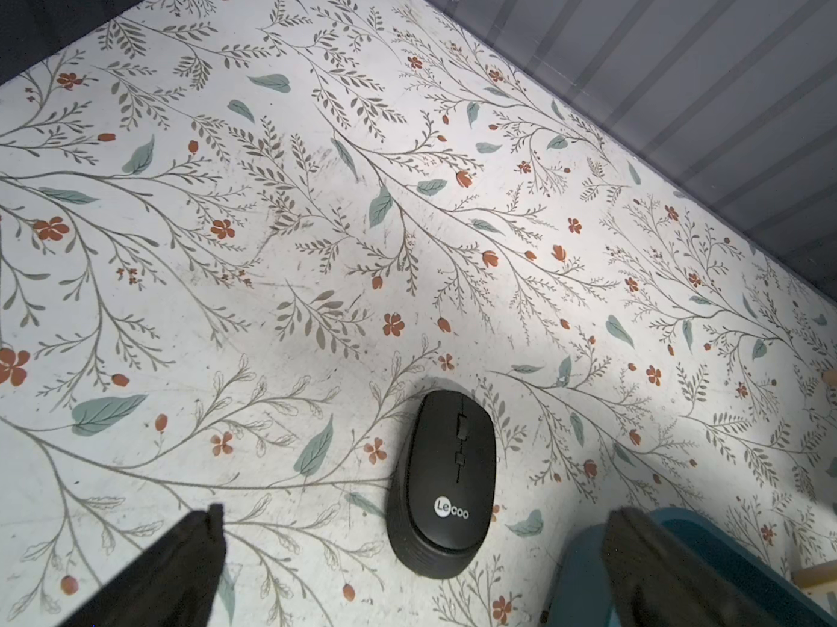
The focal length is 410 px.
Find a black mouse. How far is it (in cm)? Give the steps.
Pixel: (438, 512)
Edge pixels: (394, 472), (493, 497)
Span in the image = √((493 - 394)² + (497 - 472)²) = 102 px
Real span ≈ 5.9 cm
Distance = focal length · real span / span in the image = 410 · 5.9 / 102 = 23.7 cm
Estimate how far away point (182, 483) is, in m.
0.212
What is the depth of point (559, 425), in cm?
30.1
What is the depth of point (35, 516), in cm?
18.8
